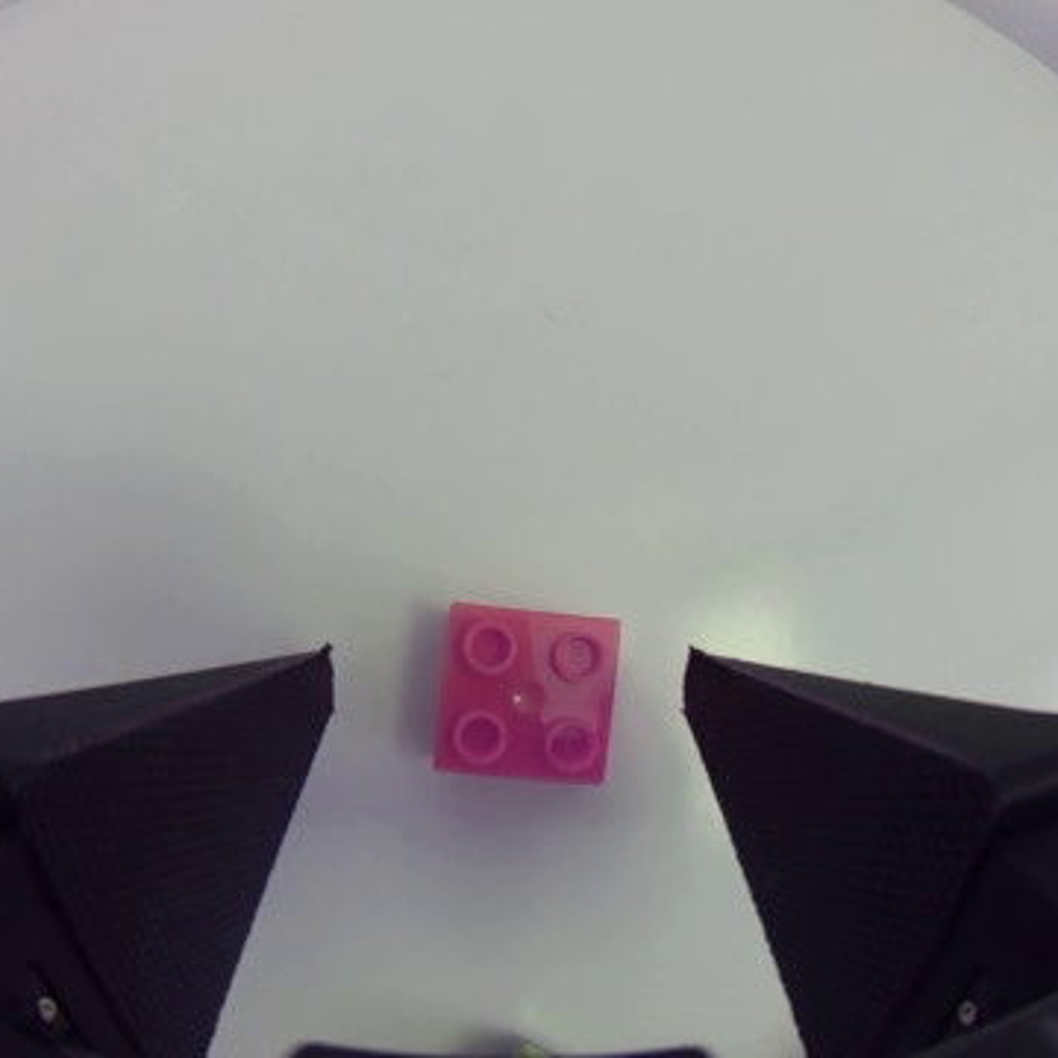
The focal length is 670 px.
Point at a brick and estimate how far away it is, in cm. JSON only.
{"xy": [530, 697], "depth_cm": 11.4}
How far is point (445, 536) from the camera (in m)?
0.141
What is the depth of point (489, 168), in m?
0.167
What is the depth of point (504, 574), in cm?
14.0
